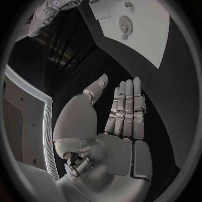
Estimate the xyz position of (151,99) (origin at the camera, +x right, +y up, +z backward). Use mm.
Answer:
(282, 10, -256)

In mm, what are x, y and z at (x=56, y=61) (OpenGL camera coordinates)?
(-1039, 733, -962)

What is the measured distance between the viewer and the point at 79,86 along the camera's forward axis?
3.169 feet

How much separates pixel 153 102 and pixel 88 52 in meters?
1.395

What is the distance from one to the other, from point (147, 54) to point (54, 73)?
1.708m

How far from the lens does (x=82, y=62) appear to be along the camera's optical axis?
3.699 ft

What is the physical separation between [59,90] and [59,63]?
0.563 m

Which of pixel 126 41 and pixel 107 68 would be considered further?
pixel 107 68

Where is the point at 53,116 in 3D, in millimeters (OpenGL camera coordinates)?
(-1263, -317, -1185)

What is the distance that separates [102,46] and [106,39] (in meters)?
0.164

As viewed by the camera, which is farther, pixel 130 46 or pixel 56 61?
pixel 56 61

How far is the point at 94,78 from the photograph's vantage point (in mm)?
884

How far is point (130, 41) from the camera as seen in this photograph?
0.519 ft

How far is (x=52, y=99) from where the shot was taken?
135.7cm

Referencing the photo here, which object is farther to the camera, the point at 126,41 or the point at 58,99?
the point at 58,99

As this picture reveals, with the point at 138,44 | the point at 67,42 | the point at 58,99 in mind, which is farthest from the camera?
the point at 58,99

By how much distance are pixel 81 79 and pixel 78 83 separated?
0.089 m

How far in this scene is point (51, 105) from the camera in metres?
1.315

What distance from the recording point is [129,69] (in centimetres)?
30.8

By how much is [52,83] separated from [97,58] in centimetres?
129.8

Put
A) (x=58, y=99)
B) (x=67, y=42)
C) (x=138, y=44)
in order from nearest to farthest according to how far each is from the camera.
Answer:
(x=138, y=44) < (x=67, y=42) < (x=58, y=99)

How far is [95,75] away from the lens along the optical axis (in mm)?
901

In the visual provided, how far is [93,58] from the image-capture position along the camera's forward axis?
1.027m
